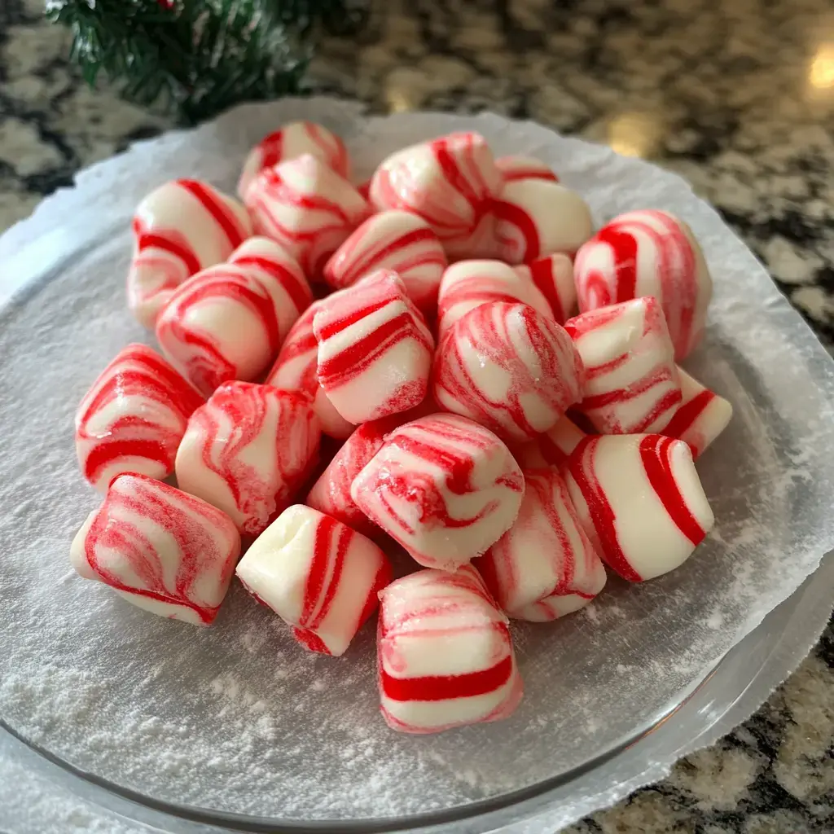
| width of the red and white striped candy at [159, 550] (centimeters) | 2.4 |
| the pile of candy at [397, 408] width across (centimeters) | 10.3 |
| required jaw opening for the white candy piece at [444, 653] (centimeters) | 2.2 |
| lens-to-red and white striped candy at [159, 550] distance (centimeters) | 20.0 |
